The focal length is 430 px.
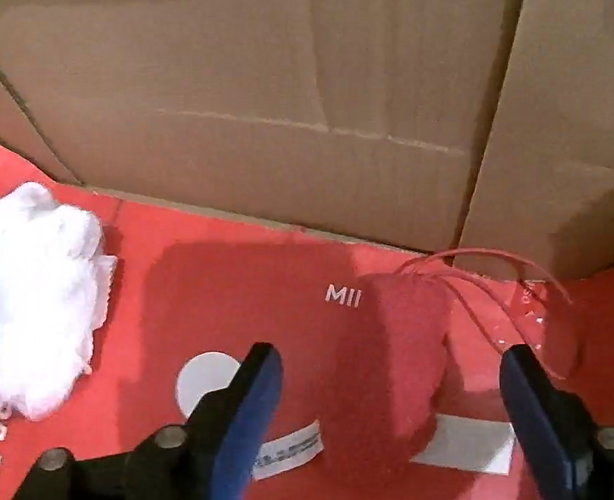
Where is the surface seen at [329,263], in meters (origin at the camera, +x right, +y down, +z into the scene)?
(0.009, 0.006, 0.181)

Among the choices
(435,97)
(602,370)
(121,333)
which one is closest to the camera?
(435,97)

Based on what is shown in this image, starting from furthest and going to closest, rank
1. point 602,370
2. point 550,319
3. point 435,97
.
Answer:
1. point 550,319
2. point 602,370
3. point 435,97

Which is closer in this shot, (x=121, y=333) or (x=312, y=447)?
(x=312, y=447)

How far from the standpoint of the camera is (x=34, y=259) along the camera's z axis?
0.144 m

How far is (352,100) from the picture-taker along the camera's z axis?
113 mm

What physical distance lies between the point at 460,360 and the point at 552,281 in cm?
5.1

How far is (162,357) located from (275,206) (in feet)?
0.268

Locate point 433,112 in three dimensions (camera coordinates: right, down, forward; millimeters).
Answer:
(33, -37, 107)

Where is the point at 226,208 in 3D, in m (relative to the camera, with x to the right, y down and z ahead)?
(-0.038, -0.019, 0.197)

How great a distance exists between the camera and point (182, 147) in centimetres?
16.2

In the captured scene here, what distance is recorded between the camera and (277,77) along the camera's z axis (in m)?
0.114

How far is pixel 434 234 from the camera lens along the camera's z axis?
0.158m

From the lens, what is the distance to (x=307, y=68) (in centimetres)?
10.8

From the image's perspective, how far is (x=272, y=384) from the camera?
0.364 ft

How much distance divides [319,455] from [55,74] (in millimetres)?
179

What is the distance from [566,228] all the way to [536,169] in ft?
0.105

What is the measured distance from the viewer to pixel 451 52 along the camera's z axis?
0.288 ft

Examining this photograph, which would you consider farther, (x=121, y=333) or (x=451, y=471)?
(x=121, y=333)

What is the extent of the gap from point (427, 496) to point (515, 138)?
0.416 feet

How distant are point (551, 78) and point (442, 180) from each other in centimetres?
5.3

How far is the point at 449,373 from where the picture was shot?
0.506 ft
